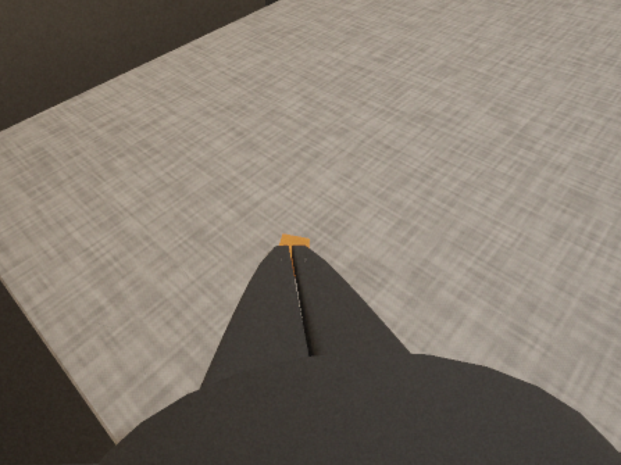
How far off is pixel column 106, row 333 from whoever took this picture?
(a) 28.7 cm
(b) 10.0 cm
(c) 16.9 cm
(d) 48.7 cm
a
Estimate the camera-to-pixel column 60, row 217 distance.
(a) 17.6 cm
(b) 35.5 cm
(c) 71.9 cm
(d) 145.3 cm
b
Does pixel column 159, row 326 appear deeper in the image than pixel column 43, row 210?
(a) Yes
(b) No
b
